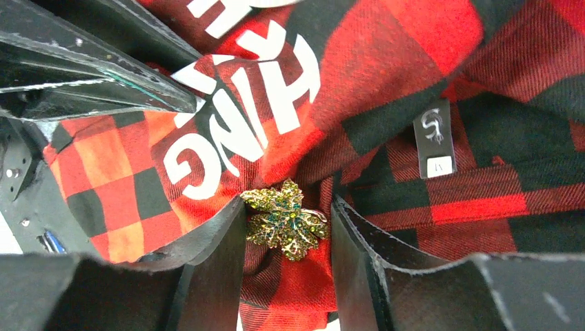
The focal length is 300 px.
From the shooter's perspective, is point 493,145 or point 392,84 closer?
point 392,84

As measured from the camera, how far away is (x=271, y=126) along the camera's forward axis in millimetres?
118

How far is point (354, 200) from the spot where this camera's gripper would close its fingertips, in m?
0.037

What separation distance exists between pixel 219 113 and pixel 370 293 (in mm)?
98

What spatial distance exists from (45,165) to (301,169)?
31.5 cm

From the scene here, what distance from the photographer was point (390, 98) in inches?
4.06

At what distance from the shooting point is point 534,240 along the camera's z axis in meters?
0.123

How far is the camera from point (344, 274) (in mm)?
107

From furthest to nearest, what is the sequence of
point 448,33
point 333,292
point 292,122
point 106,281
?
1. point 333,292
2. point 292,122
3. point 448,33
4. point 106,281

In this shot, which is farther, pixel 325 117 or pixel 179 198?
pixel 179 198

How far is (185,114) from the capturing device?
0.152 meters

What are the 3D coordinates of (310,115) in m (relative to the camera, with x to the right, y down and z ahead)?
(0.007, -0.018, 0.107)

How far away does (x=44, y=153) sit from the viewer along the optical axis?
274 millimetres

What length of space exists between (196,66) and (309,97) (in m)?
0.060

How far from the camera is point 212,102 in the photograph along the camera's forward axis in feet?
0.452

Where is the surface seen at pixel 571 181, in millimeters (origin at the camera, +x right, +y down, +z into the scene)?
(117, 6, 123)

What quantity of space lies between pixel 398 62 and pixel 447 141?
0.221 feet

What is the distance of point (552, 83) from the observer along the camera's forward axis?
108 millimetres

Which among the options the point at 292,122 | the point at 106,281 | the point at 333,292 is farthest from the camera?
the point at 333,292

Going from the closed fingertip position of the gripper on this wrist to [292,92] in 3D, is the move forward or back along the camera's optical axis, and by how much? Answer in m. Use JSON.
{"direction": "back", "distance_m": 0.034}

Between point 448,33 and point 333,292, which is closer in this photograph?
point 448,33

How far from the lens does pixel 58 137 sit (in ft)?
0.796

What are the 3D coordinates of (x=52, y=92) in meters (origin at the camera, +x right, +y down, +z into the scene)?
(-0.108, -0.034, 0.134)

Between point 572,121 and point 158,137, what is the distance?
0.196 m

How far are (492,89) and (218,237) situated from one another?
4.77 inches

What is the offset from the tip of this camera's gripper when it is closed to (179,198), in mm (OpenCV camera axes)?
(-55, -1, 1)

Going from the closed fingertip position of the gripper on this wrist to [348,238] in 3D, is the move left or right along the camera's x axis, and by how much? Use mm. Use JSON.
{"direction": "right", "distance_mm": 20}
